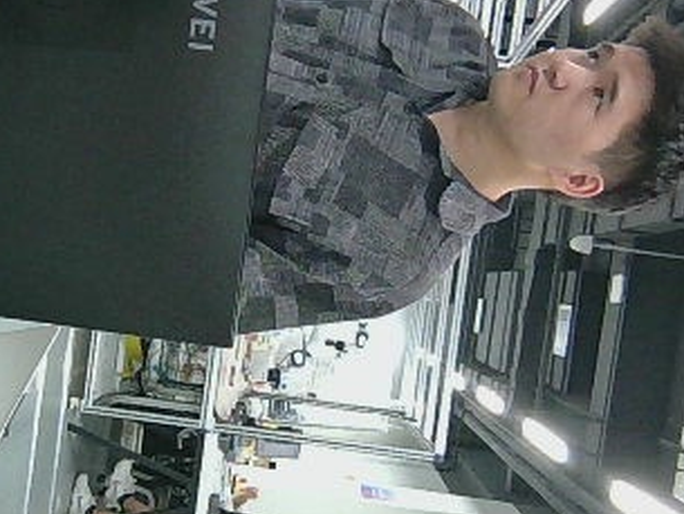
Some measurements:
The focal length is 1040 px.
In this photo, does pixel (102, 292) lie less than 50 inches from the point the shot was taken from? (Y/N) Y
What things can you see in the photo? A person in a patterned grey shirt, the back of a dark laptop, metal frames, cluttered shelves or tables, and ceiling lights.
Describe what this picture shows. The picture, turned on its side, shows a person with short dark hair behind a dark laptop in a room with metal frames, cluttered work surfaces and bright ceiling lights.
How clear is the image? It is a bit soft and grainy, and the bright areas in the background look washed out.
